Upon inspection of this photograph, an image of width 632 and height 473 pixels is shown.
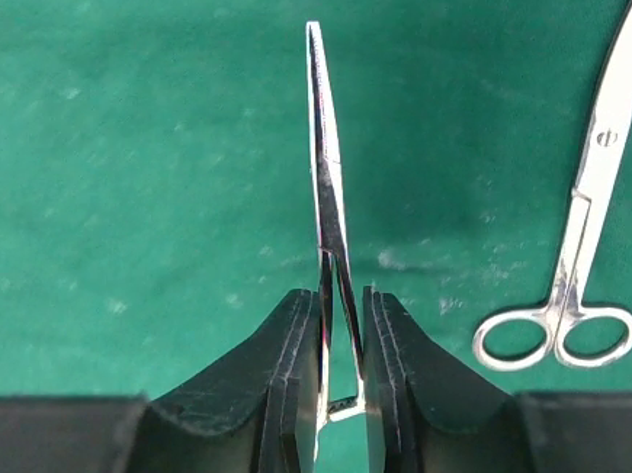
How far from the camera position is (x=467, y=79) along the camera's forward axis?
13.0cm

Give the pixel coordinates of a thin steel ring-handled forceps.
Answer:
(324, 154)

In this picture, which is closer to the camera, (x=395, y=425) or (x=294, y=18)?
(x=395, y=425)

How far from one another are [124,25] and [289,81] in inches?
1.51

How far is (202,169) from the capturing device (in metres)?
0.149

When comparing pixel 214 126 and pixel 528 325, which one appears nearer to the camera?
pixel 214 126

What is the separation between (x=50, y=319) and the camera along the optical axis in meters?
0.187

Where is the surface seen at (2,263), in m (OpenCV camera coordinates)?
(-0.093, 0.008, 0.173)

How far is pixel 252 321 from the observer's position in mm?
184

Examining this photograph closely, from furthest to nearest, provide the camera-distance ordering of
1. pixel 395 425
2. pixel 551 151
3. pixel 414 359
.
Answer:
pixel 551 151
pixel 414 359
pixel 395 425

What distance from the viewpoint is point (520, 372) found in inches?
7.62

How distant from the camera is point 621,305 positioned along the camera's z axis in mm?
173

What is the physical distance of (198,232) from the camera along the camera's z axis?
0.533 feet

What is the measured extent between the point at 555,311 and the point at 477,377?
10.2 centimetres

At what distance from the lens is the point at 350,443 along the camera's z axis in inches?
8.78

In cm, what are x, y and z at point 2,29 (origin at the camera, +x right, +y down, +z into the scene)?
(-7.0, -4.6, 12.9)

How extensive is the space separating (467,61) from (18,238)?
0.132 m

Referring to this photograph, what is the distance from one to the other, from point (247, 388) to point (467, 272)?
101mm
